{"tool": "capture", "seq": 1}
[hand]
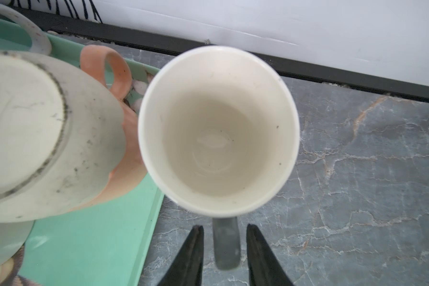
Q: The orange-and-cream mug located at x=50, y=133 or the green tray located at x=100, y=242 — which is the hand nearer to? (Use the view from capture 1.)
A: orange-and-cream mug
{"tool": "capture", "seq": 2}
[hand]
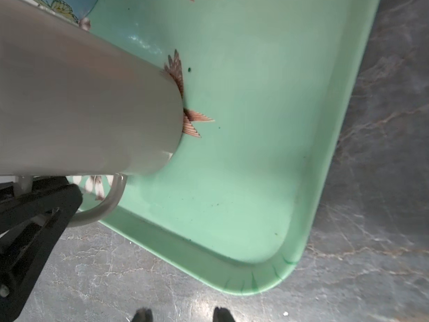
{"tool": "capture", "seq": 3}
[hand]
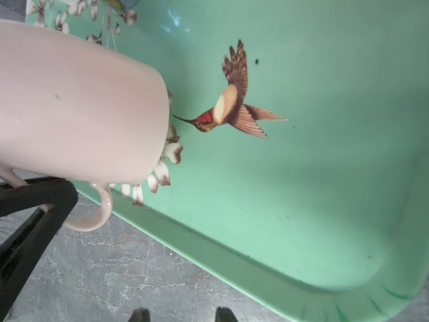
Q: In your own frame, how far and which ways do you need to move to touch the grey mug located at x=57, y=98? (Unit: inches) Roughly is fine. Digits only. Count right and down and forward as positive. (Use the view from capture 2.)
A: -2, -3, 2
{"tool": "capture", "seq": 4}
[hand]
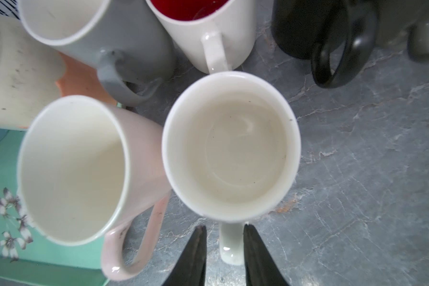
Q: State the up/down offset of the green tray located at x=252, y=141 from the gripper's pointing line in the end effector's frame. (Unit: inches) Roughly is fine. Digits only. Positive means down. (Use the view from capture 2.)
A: -2
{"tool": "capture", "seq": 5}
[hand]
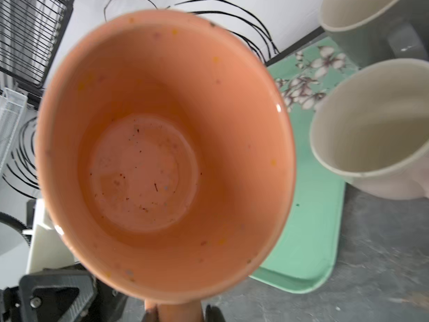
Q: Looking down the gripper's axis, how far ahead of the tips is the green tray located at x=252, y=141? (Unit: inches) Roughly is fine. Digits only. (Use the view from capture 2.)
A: 3
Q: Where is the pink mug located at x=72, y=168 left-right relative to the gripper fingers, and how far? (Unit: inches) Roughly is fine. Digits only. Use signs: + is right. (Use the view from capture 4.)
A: -5
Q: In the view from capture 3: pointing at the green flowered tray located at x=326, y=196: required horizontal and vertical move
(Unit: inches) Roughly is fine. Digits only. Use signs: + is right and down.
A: 3, -1
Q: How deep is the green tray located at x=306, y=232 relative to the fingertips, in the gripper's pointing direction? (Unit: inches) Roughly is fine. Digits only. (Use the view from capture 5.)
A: 6
